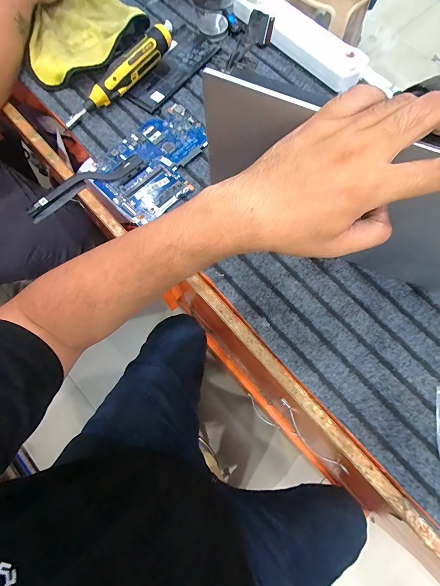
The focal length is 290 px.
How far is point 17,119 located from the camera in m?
0.46

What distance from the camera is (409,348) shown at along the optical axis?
0.36 m

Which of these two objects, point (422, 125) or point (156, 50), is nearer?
point (422, 125)

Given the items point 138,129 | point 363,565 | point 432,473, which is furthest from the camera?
point 363,565

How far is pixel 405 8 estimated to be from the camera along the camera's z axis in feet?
5.48

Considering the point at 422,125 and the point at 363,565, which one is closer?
the point at 422,125

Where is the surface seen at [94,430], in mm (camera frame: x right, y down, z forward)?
(-231, 254, 528)

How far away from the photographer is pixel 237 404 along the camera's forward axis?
104.0 centimetres

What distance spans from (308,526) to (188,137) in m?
0.73

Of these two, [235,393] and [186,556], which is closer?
[186,556]

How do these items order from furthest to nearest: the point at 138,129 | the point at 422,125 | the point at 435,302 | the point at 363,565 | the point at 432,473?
the point at 363,565
the point at 138,129
the point at 435,302
the point at 432,473
the point at 422,125

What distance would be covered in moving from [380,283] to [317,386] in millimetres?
166

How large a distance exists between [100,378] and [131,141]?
0.94 meters

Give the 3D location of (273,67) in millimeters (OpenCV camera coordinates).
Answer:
(95, -397, 504)

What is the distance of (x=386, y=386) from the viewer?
1.145 ft

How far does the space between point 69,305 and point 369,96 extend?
0.896 feet

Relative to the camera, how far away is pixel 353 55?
467 mm

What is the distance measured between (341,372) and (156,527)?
10.41 inches

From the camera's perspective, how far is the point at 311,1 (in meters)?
1.14

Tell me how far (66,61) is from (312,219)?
0.55 meters

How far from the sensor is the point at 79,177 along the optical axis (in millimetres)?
422

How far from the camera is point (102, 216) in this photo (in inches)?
16.39

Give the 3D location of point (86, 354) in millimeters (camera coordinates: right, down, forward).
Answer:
(-502, 231, 1075)
